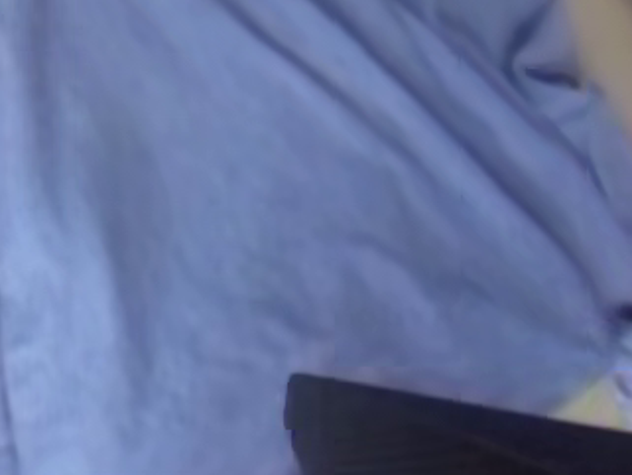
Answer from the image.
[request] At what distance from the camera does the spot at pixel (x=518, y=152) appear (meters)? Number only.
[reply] 0.449
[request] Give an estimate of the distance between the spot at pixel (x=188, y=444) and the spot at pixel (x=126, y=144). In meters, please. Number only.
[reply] 0.137
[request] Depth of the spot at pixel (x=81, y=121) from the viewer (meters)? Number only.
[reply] 0.288
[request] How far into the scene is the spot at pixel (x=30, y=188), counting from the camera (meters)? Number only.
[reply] 0.267
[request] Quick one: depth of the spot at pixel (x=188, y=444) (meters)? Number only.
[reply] 0.280
